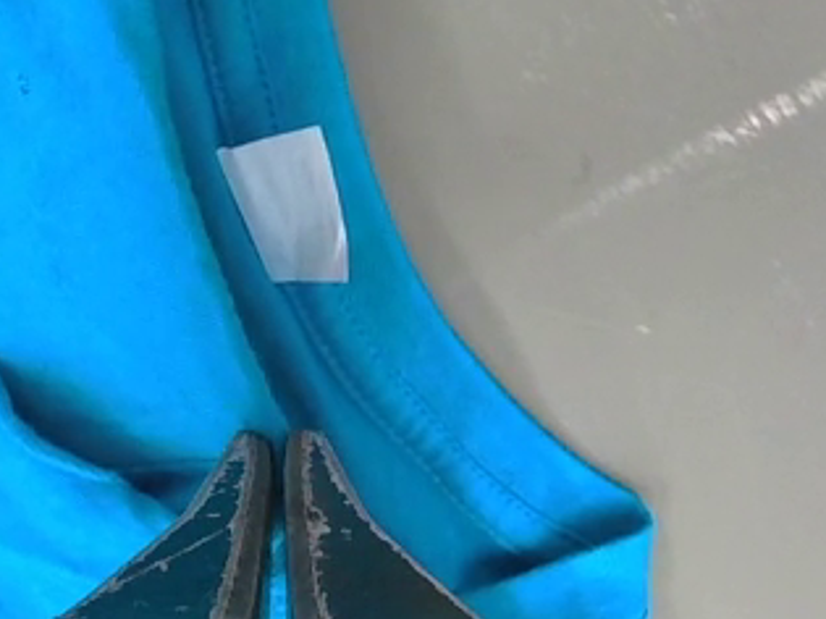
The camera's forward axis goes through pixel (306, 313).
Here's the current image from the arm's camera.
<question>Can you work out the 3D position of the white label relative to the camera? Please use x forward, y left, z up and give the numbers in meters.</question>
<answer>[0.173, 0.004, 0.022]</answer>
